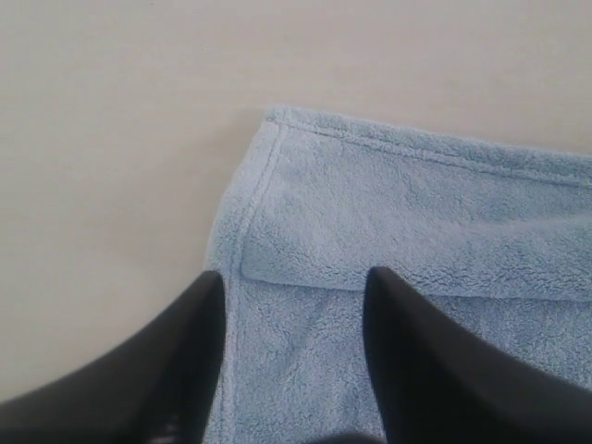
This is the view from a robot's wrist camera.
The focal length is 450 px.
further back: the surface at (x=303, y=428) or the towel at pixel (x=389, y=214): the towel at pixel (x=389, y=214)
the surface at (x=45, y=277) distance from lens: 31.4 centimeters
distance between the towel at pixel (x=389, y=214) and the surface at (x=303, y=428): 13.8 centimeters
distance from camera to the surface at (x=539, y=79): 32.7 centimeters
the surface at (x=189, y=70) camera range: 37.8 centimeters
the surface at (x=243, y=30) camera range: 38.9 centimeters
